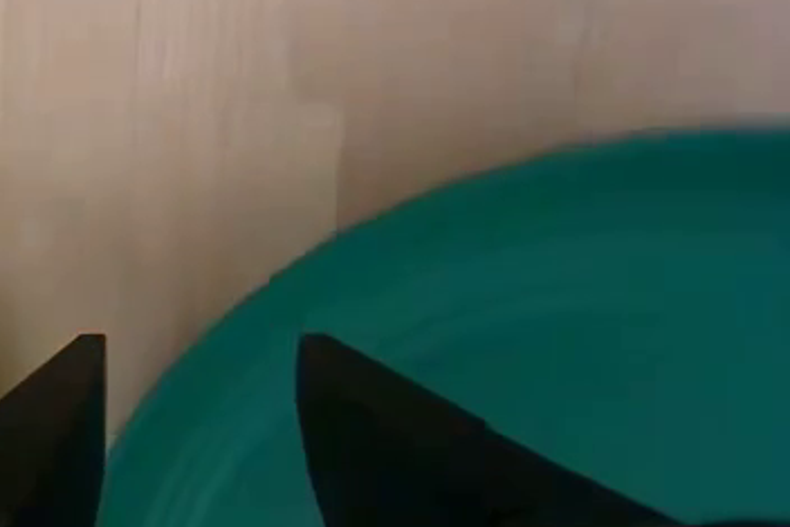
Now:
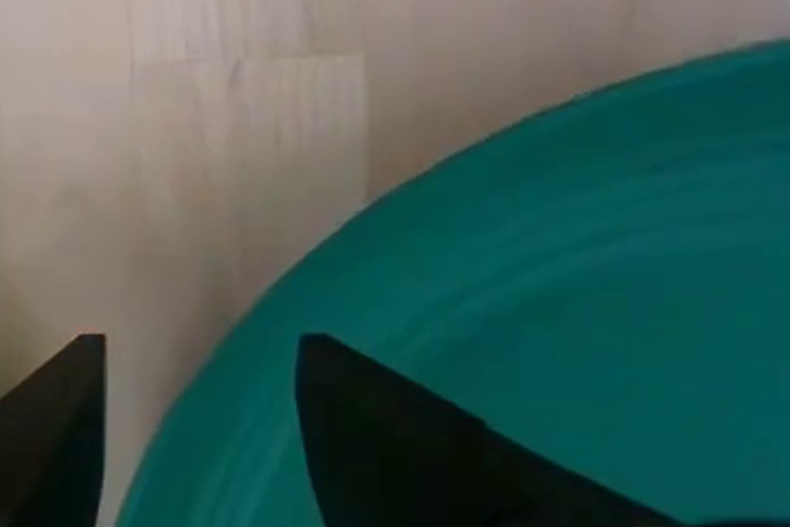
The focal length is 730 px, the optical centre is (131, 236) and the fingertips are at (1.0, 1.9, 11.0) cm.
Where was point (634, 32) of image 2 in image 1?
[580, 105]
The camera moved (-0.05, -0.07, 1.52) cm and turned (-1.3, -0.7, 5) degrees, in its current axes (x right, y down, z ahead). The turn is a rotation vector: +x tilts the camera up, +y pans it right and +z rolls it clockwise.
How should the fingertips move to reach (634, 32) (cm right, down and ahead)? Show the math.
Same point in image 1: (580, 105)
Lens distortion: small
Without the rotation = (580, 105) rotated by (1.3, 0.7, -5) degrees = (581, 47)
Parallax in x = 581 - 634 = -53 px
Pixels from centre = 581 - 131 = 450 px
Depth = (focal length × move right - pixels from centre × move ahead) / parallax = (730 × (-0.05) - 450 × 1.52) / (-53) = (-36.5 - 684) / (-53) = -720.5 / (-53) = 13.6 cm
Right of the camera ≈ 9.5 cm
Down from the camera ≈ -3.9 cm
From the fingertips = (right, down, depth) - fingertips = (9.5, -3.9, 13.6) - (1.0, 1.9, 11.0) = (8.5, -5.8, 2.6) cm
Between the fingers? no
